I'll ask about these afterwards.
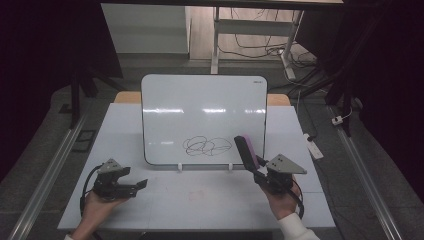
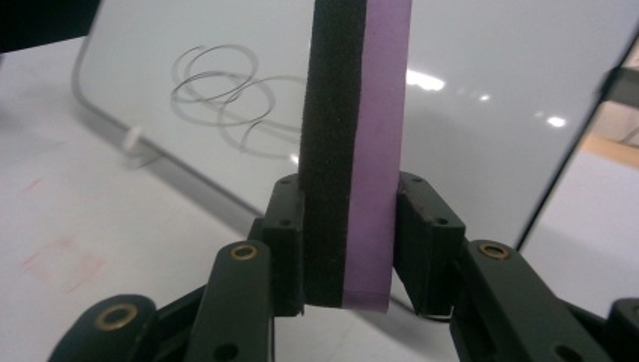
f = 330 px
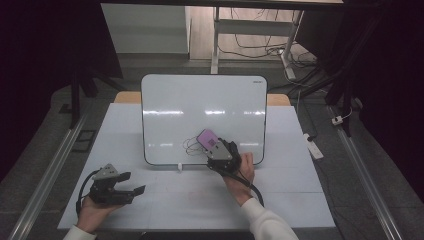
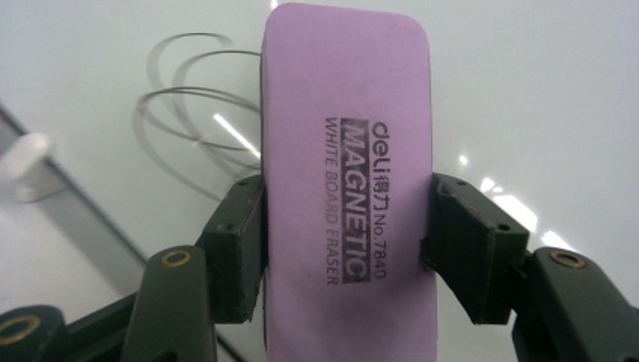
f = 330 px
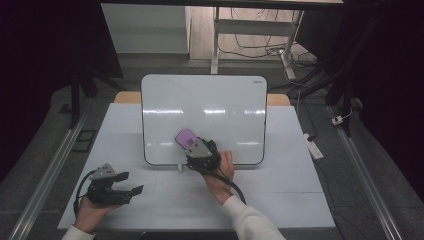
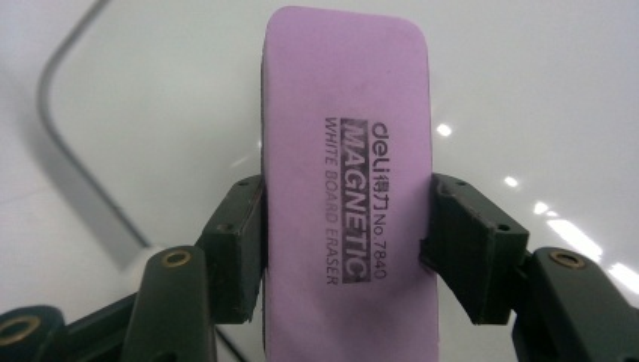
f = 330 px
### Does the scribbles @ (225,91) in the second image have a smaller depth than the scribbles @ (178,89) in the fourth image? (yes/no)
no

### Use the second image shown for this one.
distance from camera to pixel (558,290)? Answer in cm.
22.5 centimeters

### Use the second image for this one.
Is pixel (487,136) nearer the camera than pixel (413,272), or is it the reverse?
pixel (413,272)

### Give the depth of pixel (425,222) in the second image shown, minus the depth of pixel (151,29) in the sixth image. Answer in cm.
-8.0 centimeters

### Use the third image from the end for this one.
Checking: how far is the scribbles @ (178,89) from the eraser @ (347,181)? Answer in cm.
9.0 centimeters

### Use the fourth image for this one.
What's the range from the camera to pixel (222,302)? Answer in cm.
7.0 centimeters

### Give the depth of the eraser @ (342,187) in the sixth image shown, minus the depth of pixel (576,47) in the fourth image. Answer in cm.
-3.1 centimeters

